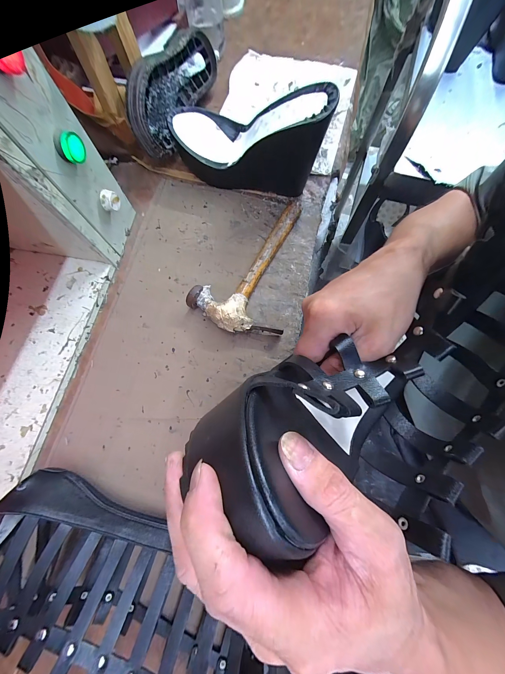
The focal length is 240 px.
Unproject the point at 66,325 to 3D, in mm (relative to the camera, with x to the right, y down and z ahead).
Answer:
(-273, -16, 348)

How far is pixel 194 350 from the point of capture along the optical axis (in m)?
0.342

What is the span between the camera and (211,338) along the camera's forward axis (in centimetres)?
34.7

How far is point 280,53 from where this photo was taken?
48.5cm

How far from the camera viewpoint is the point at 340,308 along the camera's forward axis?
0.160 meters

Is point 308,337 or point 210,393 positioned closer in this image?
point 308,337

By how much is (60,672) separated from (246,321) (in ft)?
1.158

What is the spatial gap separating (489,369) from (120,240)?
0.470m

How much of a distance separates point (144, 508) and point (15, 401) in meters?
0.223

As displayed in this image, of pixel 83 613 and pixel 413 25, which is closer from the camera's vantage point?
pixel 83 613

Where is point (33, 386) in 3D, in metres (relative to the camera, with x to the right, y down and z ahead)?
(-0.297, 0.068, 0.323)

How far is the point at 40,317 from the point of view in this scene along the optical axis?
0.354m

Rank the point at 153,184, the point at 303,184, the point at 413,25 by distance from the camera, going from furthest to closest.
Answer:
the point at 413,25
the point at 153,184
the point at 303,184

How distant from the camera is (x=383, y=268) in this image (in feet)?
0.558

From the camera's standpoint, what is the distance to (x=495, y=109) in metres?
0.417

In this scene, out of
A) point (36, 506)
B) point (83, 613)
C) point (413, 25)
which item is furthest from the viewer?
point (413, 25)

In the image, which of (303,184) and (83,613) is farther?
(303,184)

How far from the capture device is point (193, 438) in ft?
0.515

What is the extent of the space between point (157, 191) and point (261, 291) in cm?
27.1

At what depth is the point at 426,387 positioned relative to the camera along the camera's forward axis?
0.651 feet

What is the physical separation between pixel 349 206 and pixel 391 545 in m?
1.408

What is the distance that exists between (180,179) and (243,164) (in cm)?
13.6

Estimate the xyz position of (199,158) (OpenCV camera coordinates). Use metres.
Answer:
(-0.085, -0.283, 0.377)
